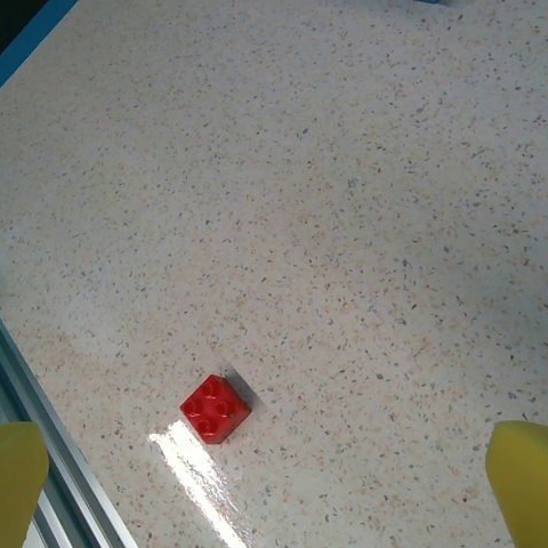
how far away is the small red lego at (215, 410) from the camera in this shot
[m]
The range from the camera to the small red lego at (215, 410) is 0.279 meters.
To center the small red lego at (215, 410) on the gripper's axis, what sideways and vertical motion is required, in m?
The in-plane displacement from the gripper axis to the small red lego at (215, 410) amounts to 0.029 meters to the left and 0.125 meters down.
